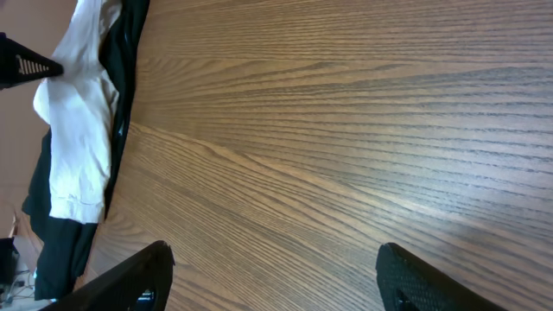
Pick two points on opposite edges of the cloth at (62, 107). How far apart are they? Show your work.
Real span: about 14.7 cm
Endpoints: (34, 105), (114, 113)
Apparent span = sqrt((114 - 34)^2 + (113 - 105)^2) = 80 px
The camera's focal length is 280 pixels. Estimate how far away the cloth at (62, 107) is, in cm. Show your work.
Distance from the camera = focal length * real span / apparent span = 280 * 14.7 / 80 = 51.5 cm
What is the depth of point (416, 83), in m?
0.248
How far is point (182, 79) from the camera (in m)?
0.446
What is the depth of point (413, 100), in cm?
24.7
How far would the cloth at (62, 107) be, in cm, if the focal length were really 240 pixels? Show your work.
Distance from the camera = focal length * real span / apparent span = 240 * 14.7 / 80 = 44.1 cm
